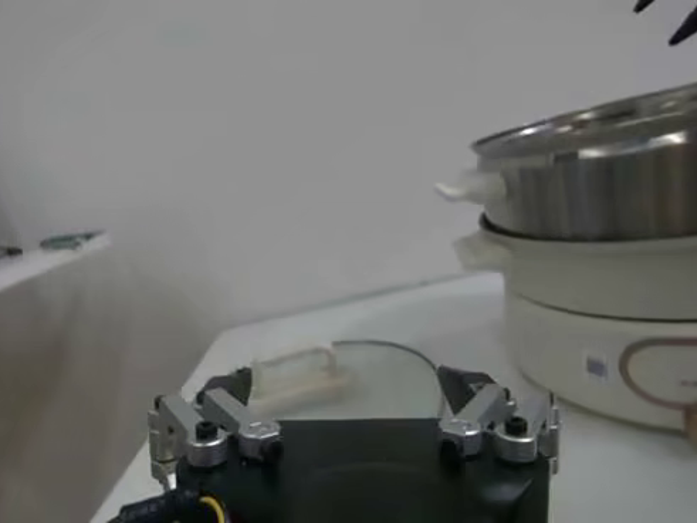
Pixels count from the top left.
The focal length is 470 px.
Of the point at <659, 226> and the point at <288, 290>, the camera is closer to the point at <659, 226>.
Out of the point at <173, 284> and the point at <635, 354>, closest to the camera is the point at <635, 354>.
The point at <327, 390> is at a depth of 46.0cm.
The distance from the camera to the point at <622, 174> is 29.3cm.
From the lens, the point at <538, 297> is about 38.1cm away.
